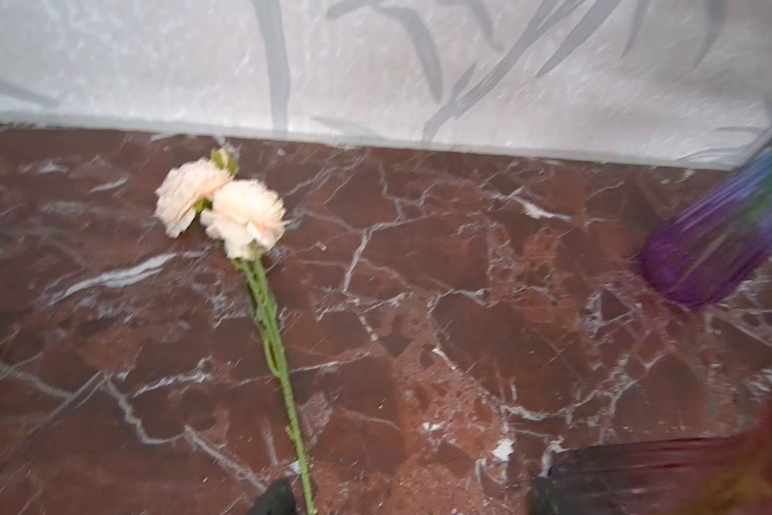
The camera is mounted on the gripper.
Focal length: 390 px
(1) If you were aiming the camera, would you swing it left or right to put the stem @ (253, 269) dead centre?
Solution: left
(2) From the camera's view, to sweep the stem @ (253, 269) away from the gripper, do you sweep to the right?
Solution: no
